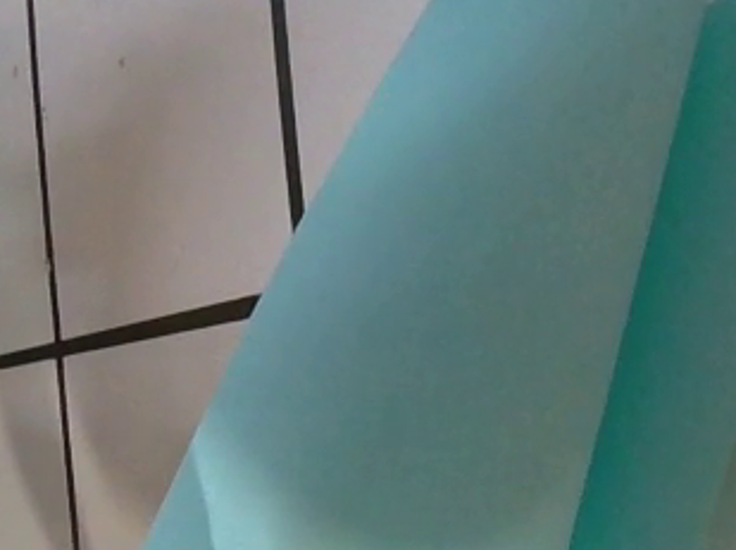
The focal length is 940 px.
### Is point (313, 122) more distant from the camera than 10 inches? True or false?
False

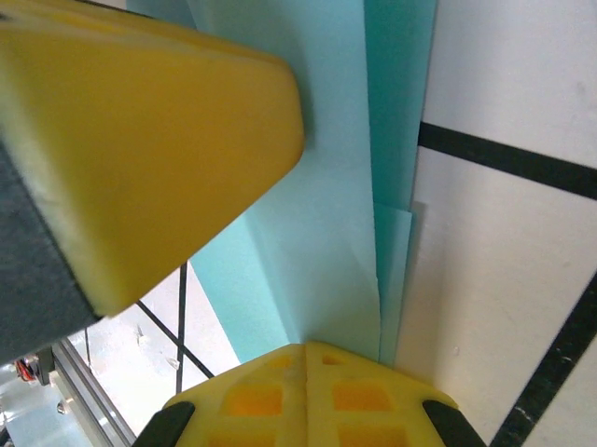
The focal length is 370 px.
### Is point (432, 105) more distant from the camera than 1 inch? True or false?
True

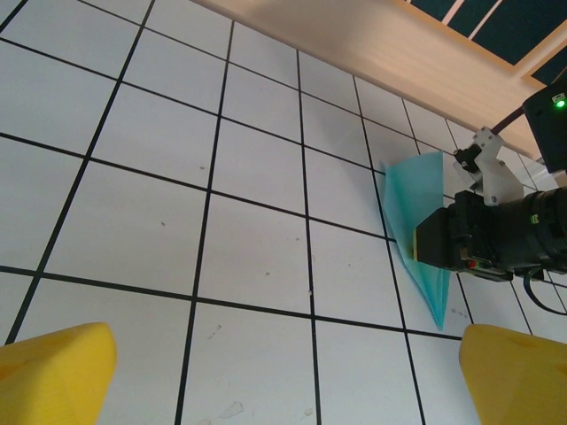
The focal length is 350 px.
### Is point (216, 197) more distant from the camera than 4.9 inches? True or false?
True

